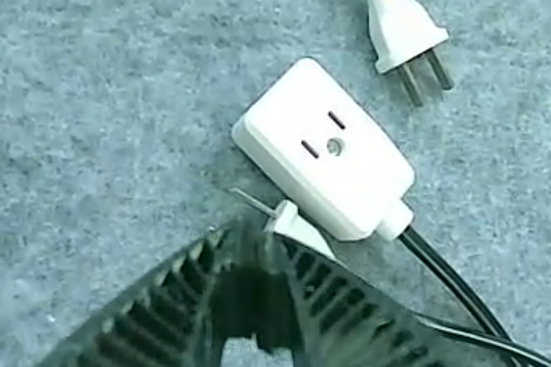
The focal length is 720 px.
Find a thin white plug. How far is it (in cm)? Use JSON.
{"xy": [406, 36], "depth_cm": 23.1}
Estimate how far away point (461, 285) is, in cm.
21.9
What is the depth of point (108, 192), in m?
0.20
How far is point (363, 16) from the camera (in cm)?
24.4
